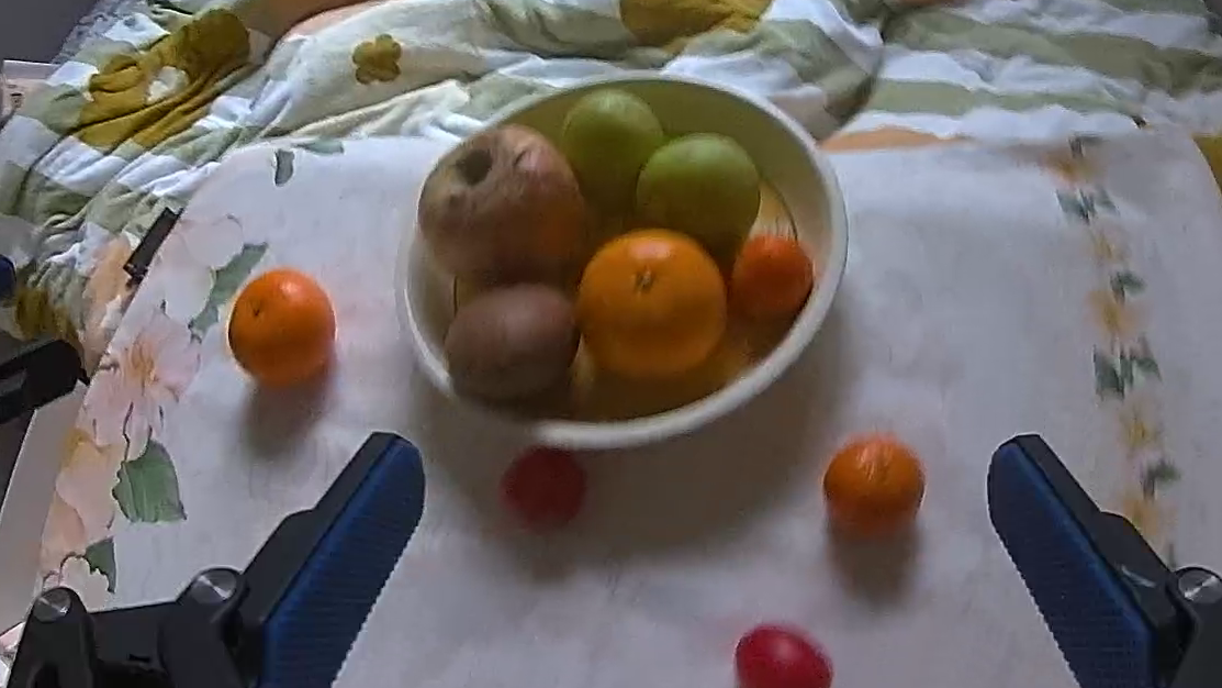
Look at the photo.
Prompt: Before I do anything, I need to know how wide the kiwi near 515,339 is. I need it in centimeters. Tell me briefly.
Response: Around 5.1 cm across.

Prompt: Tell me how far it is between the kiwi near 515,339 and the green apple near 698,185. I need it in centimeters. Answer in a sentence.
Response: My estimate is 9.9 cm.

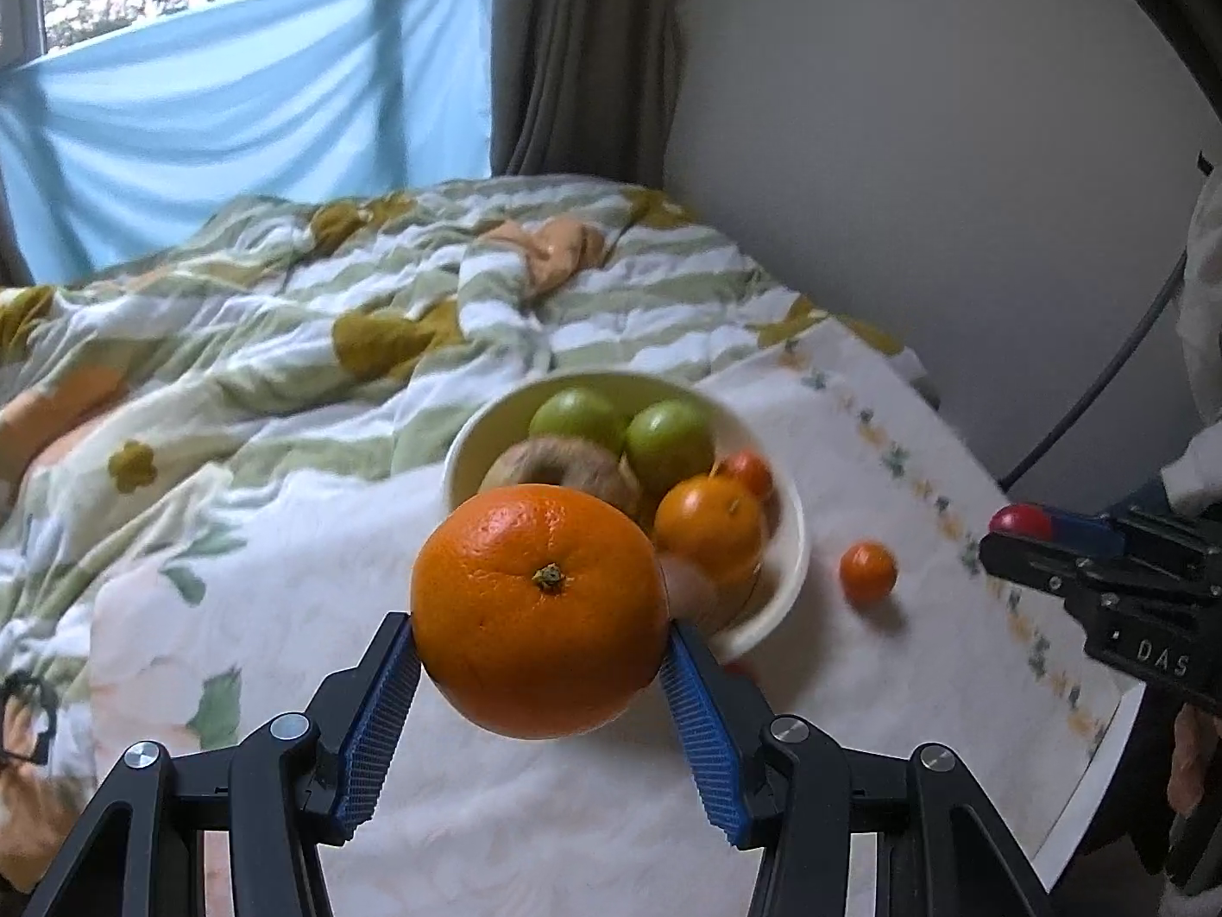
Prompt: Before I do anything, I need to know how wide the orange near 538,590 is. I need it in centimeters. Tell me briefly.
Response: Around 5.2 cm across.

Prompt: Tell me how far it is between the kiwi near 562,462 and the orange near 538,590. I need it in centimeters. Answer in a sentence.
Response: My estimate is 14.1 cm.

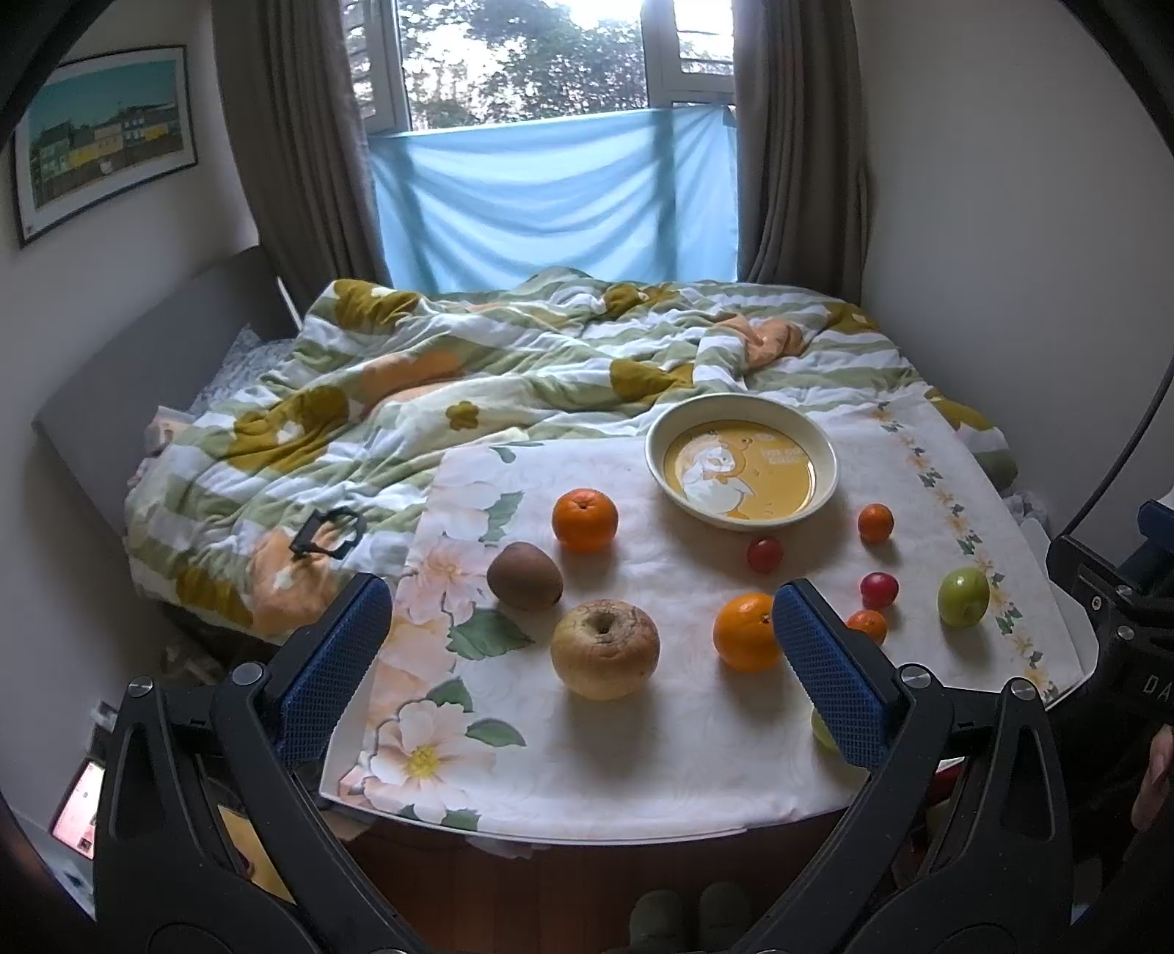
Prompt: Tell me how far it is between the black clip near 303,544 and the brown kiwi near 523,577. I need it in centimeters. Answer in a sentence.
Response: My estimate is 54.2 cm.

